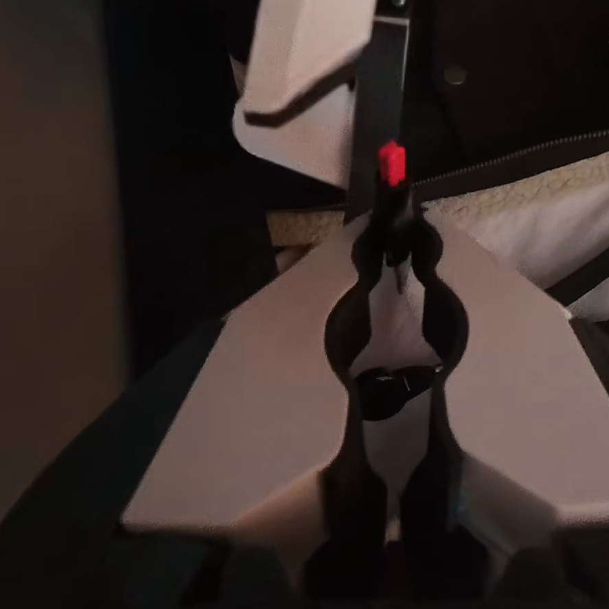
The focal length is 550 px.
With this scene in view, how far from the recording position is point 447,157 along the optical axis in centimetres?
32.2

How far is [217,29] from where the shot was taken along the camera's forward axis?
38.8 cm

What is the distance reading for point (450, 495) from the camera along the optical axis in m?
0.078

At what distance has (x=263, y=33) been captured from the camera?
0.086 meters

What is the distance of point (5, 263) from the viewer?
0.193 m

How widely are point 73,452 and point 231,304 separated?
0.180 meters

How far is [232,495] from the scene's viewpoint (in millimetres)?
72

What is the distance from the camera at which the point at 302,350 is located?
0.298ft

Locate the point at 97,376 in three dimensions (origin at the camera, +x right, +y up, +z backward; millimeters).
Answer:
(-66, -23, -206)

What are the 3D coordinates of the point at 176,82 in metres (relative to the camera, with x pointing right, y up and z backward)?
(-0.065, 0.122, -0.308)

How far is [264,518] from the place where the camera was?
0.069 metres

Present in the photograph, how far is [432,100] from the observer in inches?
12.84

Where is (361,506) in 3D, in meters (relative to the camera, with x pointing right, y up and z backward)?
(0.031, -0.096, -0.274)
